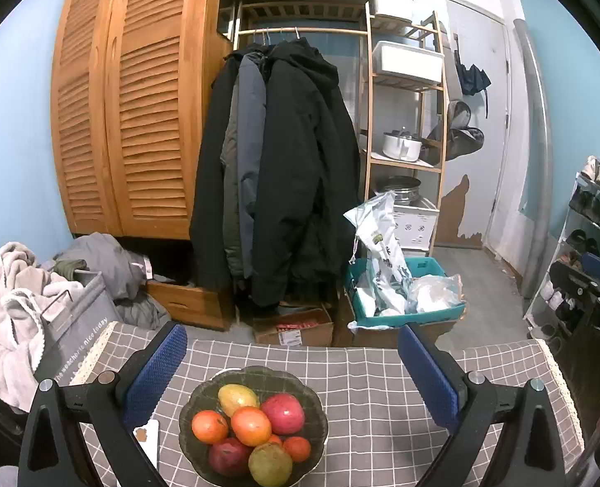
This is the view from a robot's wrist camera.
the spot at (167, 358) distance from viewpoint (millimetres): 86
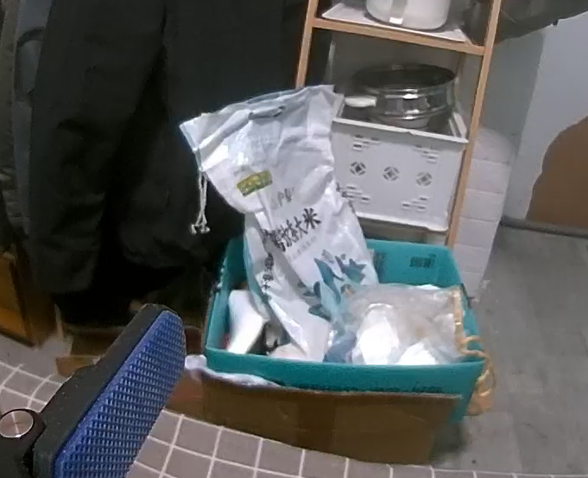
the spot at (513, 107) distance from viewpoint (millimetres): 1071
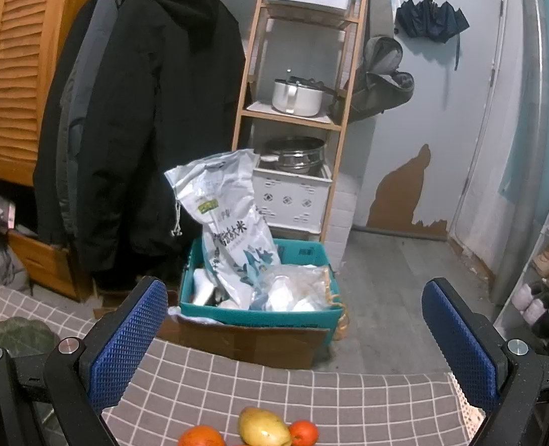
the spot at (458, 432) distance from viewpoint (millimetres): 340
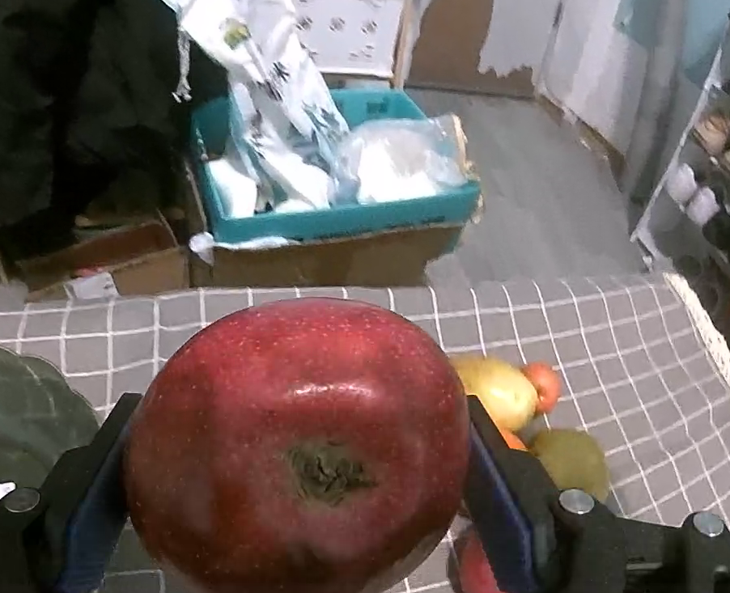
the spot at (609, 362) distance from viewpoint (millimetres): 465
